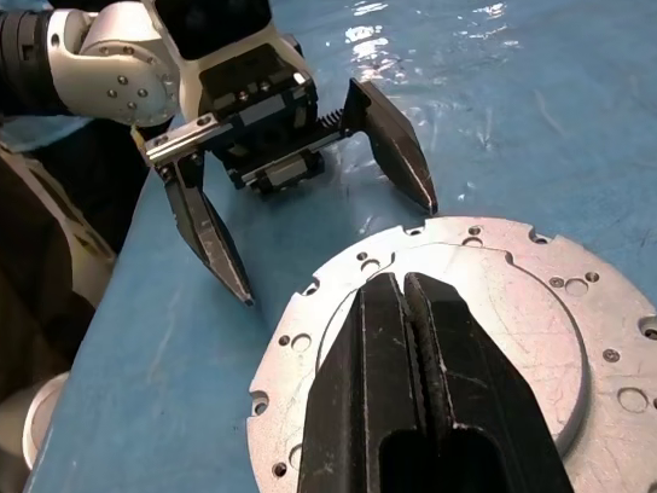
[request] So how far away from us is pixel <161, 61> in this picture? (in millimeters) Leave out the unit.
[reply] 258
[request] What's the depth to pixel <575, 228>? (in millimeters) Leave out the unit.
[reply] 180
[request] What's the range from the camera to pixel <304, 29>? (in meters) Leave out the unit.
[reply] 0.459
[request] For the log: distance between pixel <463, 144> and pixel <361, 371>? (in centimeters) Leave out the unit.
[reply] 20.4
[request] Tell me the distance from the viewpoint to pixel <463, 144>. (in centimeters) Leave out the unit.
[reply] 24.6
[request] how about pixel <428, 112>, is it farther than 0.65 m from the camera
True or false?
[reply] false
